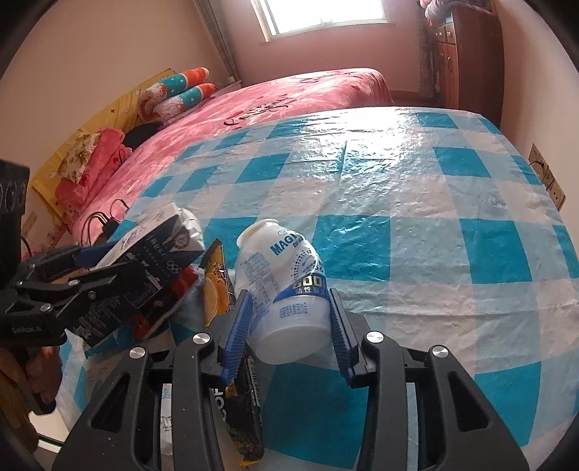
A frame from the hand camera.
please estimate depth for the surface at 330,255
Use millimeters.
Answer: 150 millimeters or so.
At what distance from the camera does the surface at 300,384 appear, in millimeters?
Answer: About 102 millimeters from the camera.
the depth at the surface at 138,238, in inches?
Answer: 4.5 inches or so.
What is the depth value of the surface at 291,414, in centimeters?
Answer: The surface at 291,414 sits about 9.1 centimeters away.
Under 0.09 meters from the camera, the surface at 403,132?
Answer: nope
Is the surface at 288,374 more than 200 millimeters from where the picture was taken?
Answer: nope
